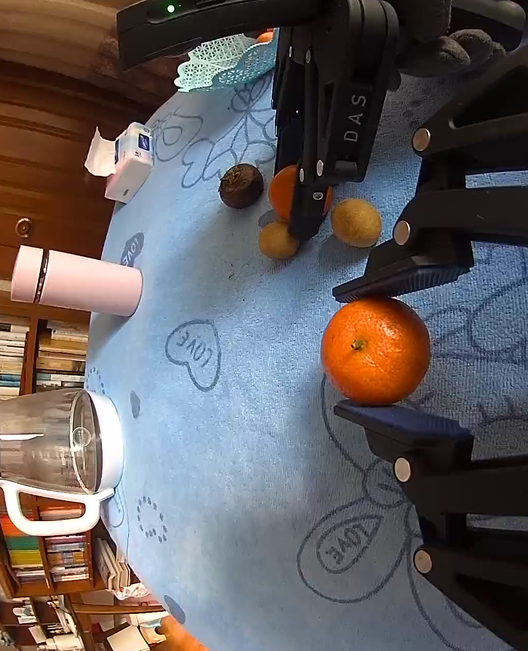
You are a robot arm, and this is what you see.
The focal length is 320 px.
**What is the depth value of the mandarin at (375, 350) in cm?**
9.5 centimeters

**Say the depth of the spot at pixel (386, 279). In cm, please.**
8.7 centimeters

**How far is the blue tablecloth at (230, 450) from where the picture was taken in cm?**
21.5 centimeters

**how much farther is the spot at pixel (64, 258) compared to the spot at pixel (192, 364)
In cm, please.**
4.2 centimeters

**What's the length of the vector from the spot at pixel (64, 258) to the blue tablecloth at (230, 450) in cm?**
28.1 centimeters

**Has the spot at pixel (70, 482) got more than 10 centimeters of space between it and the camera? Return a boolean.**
true

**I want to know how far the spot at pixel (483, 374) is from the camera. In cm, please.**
11.3 centimeters

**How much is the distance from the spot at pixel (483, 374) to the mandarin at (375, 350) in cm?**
6.4 centimeters

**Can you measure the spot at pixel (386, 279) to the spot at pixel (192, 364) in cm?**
20.8 centimeters

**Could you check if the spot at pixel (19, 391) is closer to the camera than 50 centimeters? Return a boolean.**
false

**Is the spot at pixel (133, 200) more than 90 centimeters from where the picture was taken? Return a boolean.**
false

